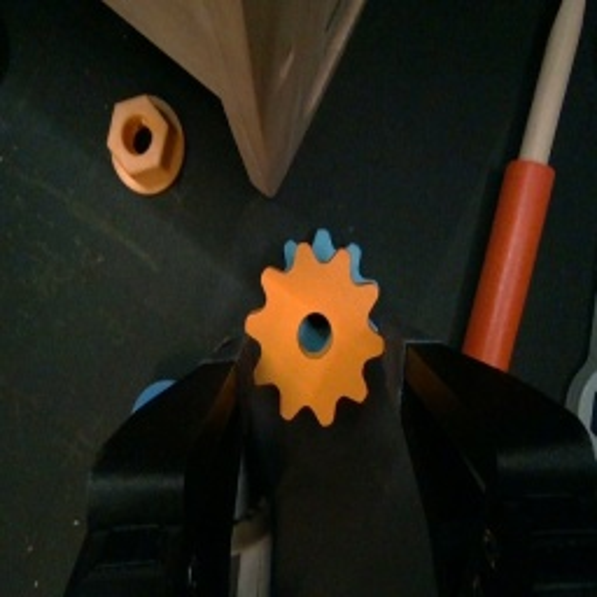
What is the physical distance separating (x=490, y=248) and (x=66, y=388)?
201 millimetres

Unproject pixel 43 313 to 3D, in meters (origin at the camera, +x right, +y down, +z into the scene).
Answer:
(-0.120, 0.005, 0.171)

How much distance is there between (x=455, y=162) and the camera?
0.170 meters

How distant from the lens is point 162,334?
0.171 metres

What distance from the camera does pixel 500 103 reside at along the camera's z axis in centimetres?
16.9

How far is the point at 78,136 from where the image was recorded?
17.0 centimetres

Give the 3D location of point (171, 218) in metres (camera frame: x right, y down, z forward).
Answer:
(-0.059, -0.028, 0.170)

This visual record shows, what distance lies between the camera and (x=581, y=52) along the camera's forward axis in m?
0.170

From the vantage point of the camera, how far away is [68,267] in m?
0.171

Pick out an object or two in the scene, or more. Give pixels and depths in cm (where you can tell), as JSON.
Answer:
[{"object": "orange gear", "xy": [315, 334]}, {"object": "orange hex nut", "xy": [145, 148]}, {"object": "red-and-white stick", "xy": [525, 213], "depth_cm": 15.4}]

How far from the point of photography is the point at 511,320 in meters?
0.155

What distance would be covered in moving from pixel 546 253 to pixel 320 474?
0.437ft

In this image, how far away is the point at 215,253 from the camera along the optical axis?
0.170 m

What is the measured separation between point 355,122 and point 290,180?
0.120 feet

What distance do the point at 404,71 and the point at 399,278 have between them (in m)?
0.073
